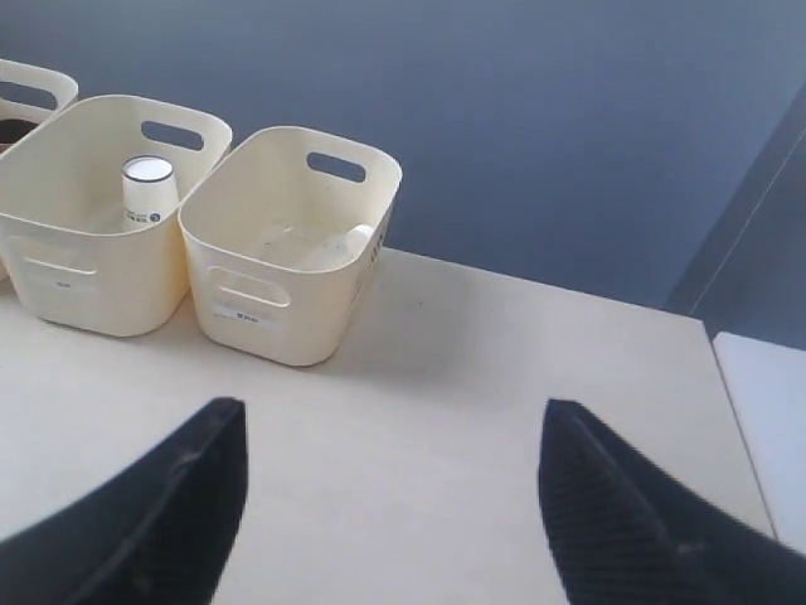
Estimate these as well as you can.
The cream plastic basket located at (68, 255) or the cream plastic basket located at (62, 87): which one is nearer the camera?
cream plastic basket located at (68, 255)

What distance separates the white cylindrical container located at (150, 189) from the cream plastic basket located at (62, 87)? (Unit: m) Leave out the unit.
0.173

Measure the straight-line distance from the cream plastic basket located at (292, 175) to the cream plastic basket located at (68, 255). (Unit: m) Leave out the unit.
0.278

